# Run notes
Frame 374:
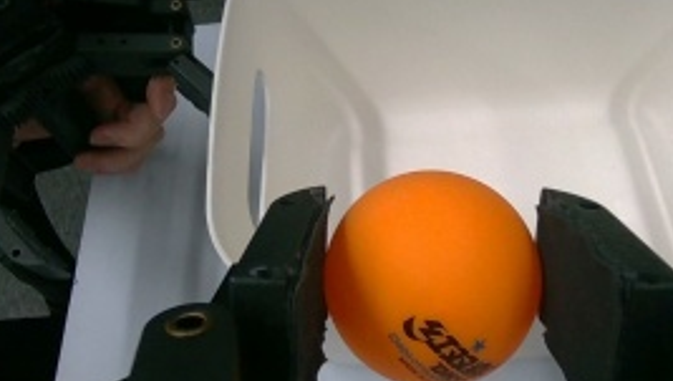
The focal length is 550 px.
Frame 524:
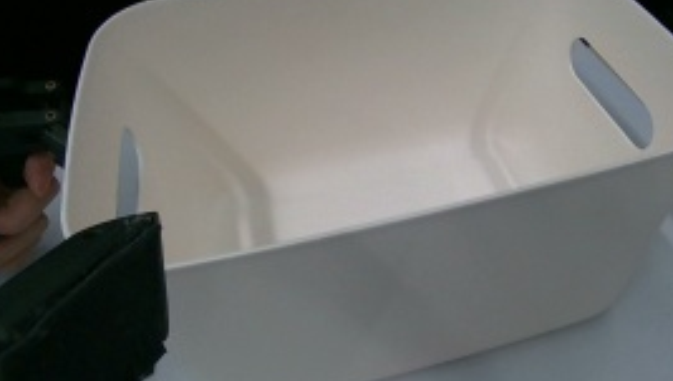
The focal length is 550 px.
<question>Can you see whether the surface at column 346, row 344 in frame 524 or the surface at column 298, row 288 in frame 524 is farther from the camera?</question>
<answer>surface at column 346, row 344 in frame 524</answer>
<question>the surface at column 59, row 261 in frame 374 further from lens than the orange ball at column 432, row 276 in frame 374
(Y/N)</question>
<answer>Y.</answer>
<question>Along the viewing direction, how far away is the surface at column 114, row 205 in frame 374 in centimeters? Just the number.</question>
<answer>37.1</answer>
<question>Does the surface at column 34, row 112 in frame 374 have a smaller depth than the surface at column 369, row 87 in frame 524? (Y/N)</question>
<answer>Y.</answer>
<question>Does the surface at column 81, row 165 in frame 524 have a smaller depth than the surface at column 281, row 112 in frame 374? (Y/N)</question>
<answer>Y.</answer>
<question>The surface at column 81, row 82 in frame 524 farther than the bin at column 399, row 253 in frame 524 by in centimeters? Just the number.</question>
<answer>4.9</answer>
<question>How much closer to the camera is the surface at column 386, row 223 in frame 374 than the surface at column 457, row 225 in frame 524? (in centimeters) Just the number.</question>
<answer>10.5</answer>
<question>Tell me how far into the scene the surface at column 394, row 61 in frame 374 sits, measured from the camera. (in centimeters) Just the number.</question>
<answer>33.1</answer>
